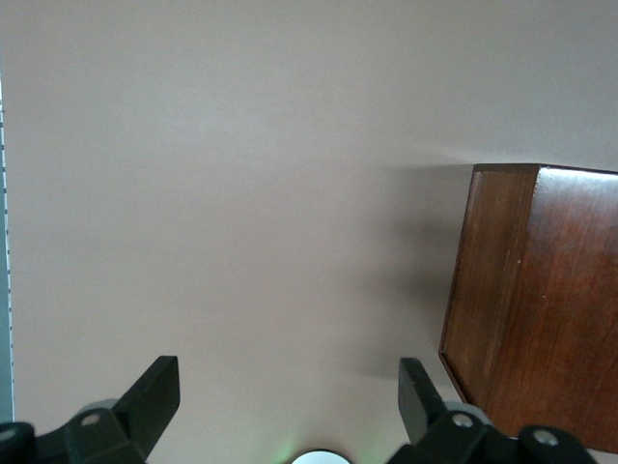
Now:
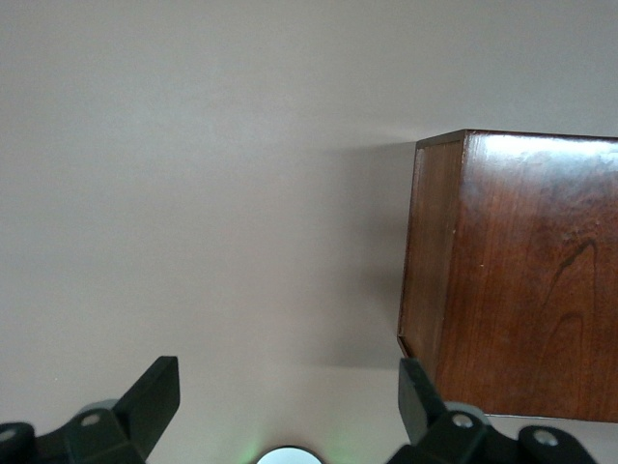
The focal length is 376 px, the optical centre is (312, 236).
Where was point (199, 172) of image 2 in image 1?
[258, 180]
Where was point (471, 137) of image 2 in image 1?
[545, 172]
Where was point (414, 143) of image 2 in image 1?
[472, 166]
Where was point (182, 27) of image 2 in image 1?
[254, 41]
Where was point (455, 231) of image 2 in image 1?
[520, 261]
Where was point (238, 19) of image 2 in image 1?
[308, 36]
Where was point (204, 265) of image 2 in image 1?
[255, 270]
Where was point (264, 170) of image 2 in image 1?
[321, 182]
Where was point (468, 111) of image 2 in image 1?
[528, 137]
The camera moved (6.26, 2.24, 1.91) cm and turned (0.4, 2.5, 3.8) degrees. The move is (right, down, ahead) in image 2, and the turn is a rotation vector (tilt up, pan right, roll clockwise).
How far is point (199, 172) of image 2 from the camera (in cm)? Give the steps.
Same point in image 1: (258, 180)
Lens distortion: small
With the camera's turn undone = (258, 180) rotated by (-0.4, -2.5, -3.8) degrees = (238, 187)
Parallax in x = 238 − 199 = 39 px
Pixels from centre = 238 − 312 = -74 px
Depth = (focal length × move right − pixels from centre × move ahead) / parallax = (376 × 6.26 − (-74) × 1.91) / 39 = (2353.76 − (-141.34)) / 39 = 2495.1 / 39 = 64.0 cm
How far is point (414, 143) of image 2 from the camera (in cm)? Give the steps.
Same point in image 1: (472, 166)
Lens distortion: small
With the camera's turn undone = (472, 166) rotated by (-0.4, -2.5, -3.8) degrees = (448, 160)
Parallax in x = 448 − 414 = 34 px
Pixels from centre = 448 − 312 = 136 px
Depth = (focal length × move right − pixels from centre × move ahead) / parallax = (376 × 6.26 − 136 × 1.91) / 34 = (2353.76 − 259.76) / 34 = 2094 / 34 = 61.6 cm
